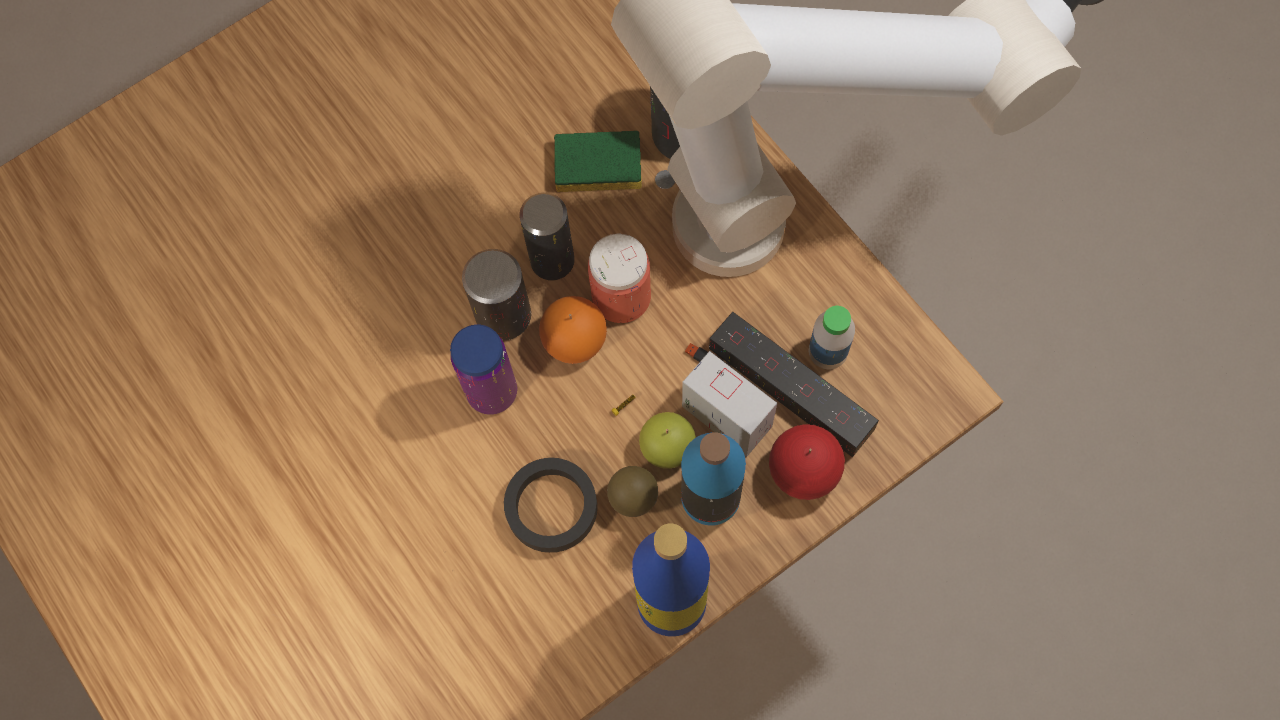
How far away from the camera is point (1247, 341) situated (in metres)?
2.635

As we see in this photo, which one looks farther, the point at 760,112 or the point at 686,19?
the point at 760,112

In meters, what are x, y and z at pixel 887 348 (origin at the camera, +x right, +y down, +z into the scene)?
(0.288, -0.013, 1.684)

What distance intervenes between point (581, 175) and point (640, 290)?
0.196 metres

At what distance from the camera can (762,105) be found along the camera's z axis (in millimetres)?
2826

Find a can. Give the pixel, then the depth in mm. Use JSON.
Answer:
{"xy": [497, 292], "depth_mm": 1587}

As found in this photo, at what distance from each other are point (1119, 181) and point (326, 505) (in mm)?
1760

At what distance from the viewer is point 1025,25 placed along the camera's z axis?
1411 mm

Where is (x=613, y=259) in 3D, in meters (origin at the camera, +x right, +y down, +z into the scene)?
(-0.029, -0.112, 1.609)

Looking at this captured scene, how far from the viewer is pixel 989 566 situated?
2.505 meters

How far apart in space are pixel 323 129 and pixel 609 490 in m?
0.599

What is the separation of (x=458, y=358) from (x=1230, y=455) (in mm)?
1615

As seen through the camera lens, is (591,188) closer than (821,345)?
No

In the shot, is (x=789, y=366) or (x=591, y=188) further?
(x=591, y=188)

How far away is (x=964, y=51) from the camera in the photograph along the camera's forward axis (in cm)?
138.9

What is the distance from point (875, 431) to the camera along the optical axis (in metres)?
1.650

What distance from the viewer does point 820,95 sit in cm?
283.0

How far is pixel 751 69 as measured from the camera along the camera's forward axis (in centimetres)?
129.2
